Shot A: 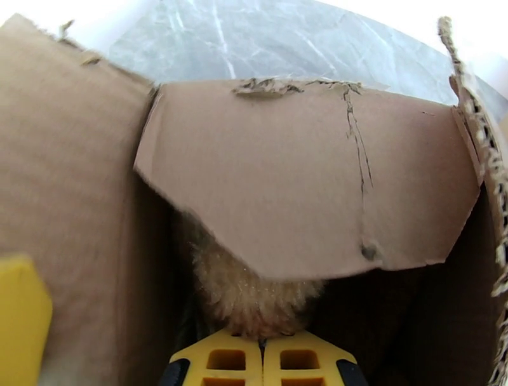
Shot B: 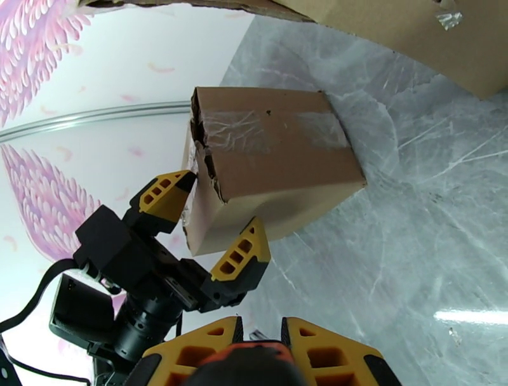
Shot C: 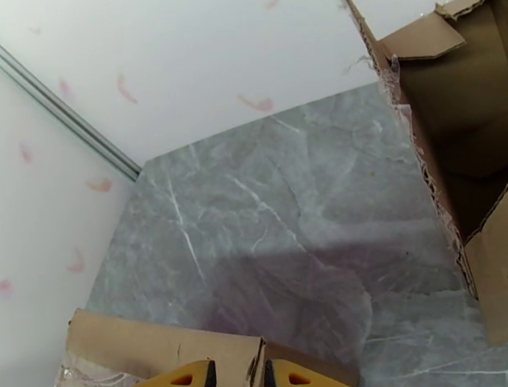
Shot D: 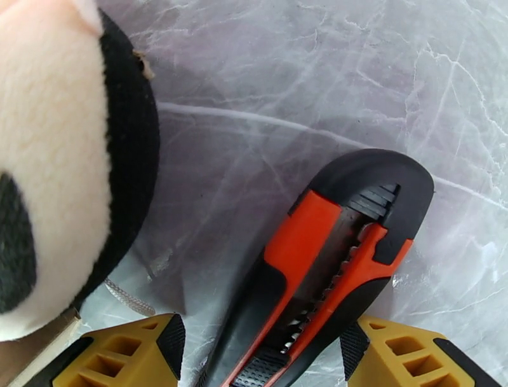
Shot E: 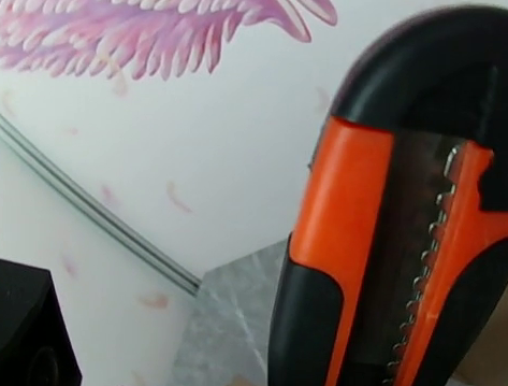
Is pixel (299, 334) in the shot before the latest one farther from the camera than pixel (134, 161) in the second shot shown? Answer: no
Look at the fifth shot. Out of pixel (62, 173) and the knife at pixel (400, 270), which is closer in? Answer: the knife at pixel (400, 270)
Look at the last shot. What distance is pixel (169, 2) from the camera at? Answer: approx. 55.4 centimeters
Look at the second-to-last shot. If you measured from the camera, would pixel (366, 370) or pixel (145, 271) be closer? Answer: pixel (366, 370)
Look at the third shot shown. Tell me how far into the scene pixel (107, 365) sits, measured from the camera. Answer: approx. 23.5 centimeters
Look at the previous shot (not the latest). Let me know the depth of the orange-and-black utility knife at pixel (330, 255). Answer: approx. 8.1 centimeters
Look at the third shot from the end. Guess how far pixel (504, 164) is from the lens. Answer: approx. 28.9 centimeters
